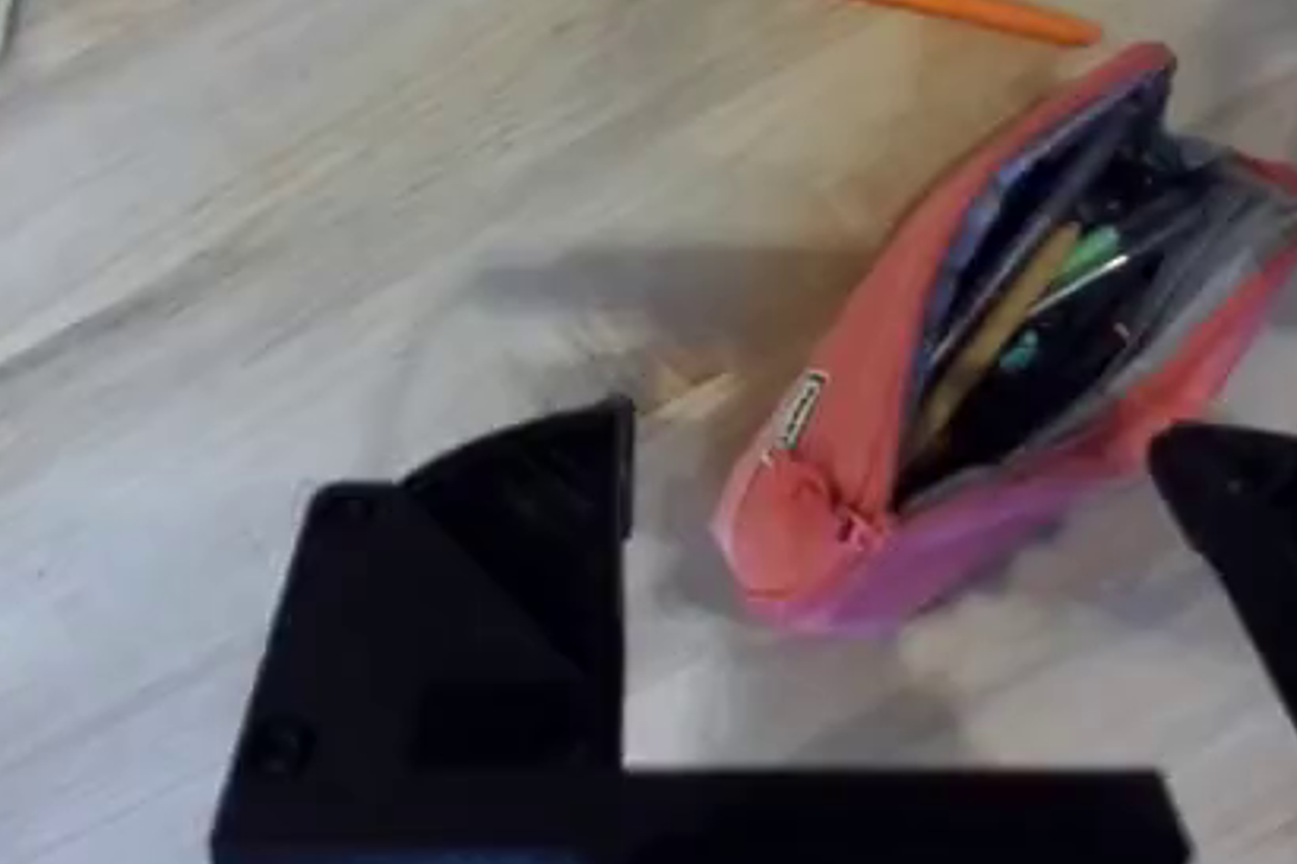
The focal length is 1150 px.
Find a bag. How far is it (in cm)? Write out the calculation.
Position in the image: (1048, 324)
Opposite edges: (756, 610), (1216, 149)
Size in the image = sqrt((1216 - 756)**2 + (610 - 149)**2) = 651 px
Physical size ~ 22.1 cm
Distance from the camera = focal length * physical size / size in the image = 1150 * 22.1 / 651 = 39.0 cm
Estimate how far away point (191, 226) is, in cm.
44.8
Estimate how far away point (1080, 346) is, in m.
0.395
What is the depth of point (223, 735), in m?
0.439
